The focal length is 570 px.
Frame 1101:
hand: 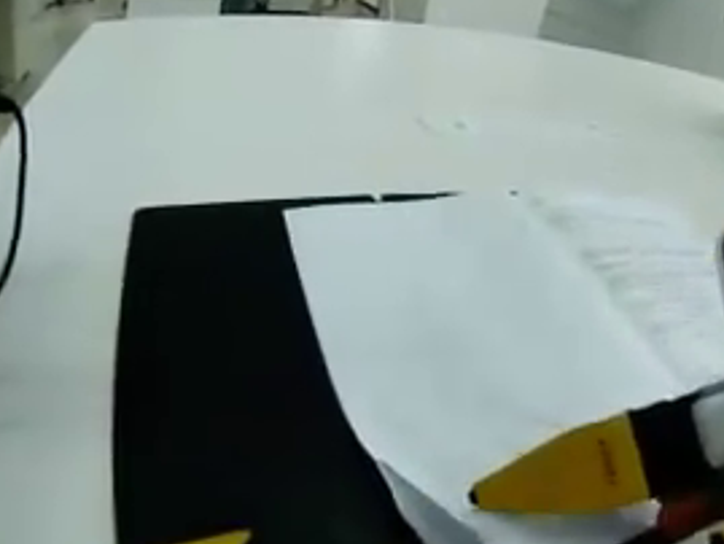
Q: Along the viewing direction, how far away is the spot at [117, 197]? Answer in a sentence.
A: That's 40.8 cm.
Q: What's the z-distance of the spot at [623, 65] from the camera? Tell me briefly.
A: Around 114.4 cm.
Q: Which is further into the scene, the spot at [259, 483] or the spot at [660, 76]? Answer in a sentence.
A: That would be the spot at [660, 76].
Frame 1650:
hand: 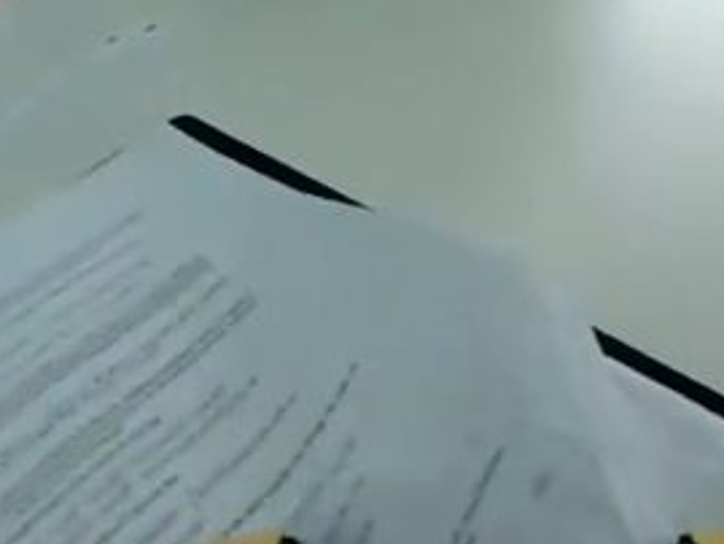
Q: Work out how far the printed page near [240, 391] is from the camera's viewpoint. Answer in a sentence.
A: That's 15.7 cm.
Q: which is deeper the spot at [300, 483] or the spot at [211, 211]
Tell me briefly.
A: Probably the spot at [211, 211].
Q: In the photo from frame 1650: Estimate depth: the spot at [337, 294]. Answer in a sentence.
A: I'd estimate 17.8 cm.
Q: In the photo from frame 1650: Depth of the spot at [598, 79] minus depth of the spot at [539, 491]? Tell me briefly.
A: Just about 15.8 cm.
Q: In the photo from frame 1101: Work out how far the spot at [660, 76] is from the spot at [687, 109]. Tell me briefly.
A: roughly 29.8 cm
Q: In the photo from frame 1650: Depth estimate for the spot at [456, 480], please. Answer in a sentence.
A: The camera is 12.9 cm from the spot at [456, 480].
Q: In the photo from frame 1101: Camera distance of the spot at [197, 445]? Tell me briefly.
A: 24.0 cm or so.
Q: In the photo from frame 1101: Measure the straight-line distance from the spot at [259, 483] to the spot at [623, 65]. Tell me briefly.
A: approx 124.9 cm
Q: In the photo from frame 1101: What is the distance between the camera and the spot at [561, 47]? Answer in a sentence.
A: It's roughly 115.5 cm from the lens.
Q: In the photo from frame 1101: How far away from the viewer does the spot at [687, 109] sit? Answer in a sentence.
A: I'd estimate 90.9 cm.
